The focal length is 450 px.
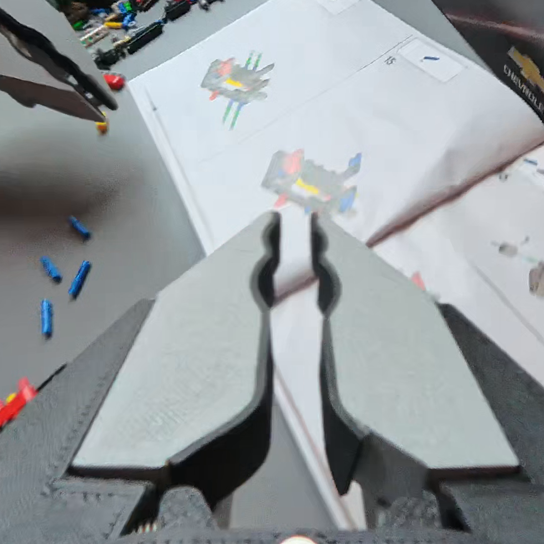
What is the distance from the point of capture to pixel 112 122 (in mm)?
372

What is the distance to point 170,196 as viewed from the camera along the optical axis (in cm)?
30.9

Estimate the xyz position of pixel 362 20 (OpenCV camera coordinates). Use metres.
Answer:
(0.069, -0.188, 0.323)

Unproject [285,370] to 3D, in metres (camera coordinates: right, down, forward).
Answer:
(0.008, 0.047, 0.219)

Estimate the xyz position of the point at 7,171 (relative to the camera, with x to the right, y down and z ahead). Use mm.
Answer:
(-219, -86, 386)

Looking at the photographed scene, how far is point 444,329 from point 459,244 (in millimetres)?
146

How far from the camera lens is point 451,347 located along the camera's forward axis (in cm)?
8.3

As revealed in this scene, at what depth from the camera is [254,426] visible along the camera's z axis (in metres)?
0.072

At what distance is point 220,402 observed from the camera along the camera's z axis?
75mm

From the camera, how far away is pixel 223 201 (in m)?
0.275

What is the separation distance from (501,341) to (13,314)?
0.292 meters

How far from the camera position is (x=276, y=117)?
0.302m

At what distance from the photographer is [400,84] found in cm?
27.2

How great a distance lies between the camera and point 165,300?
0.098 meters
